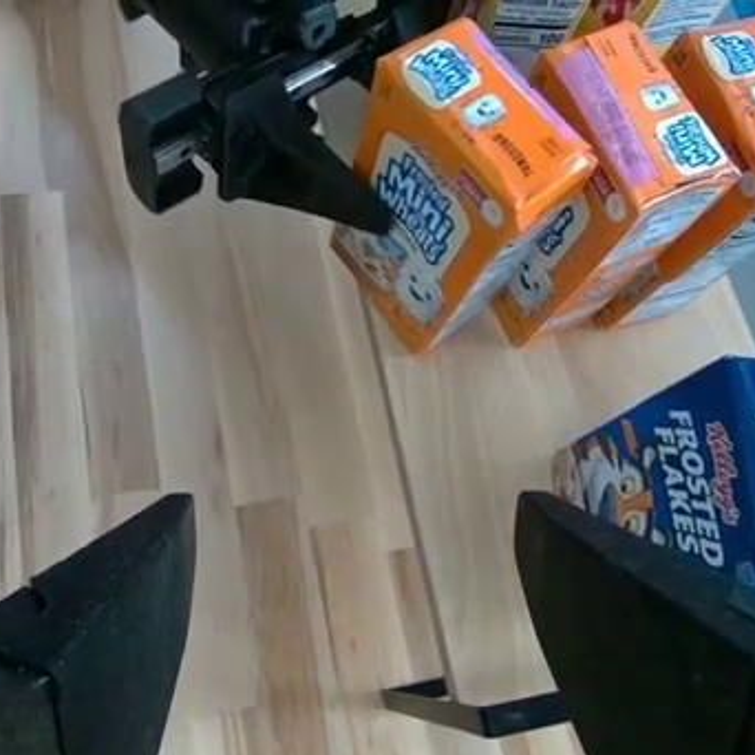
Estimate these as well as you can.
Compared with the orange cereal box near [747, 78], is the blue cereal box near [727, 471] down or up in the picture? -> down
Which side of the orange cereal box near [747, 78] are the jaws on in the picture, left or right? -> left
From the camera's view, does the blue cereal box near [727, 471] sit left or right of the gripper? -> right
